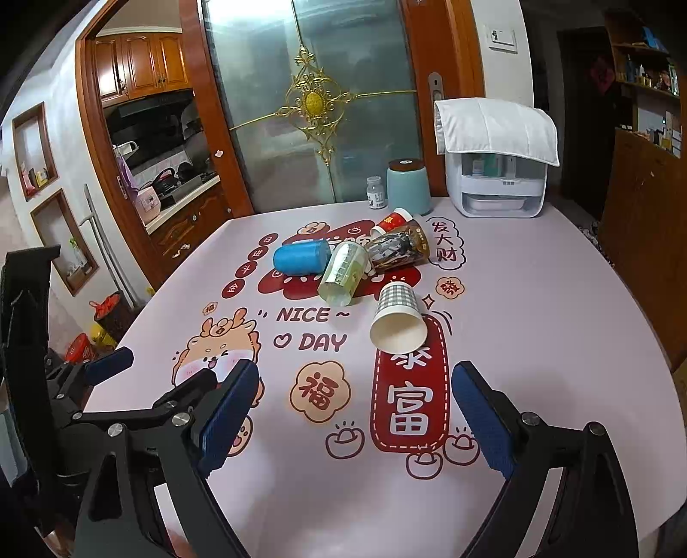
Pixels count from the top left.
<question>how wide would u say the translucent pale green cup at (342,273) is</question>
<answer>Looks like 5.8 centimeters.</answer>
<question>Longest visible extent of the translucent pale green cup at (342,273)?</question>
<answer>It's about 11.8 centimeters long.</answer>
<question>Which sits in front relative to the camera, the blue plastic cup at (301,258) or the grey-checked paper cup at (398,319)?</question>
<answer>Should be the grey-checked paper cup.</answer>
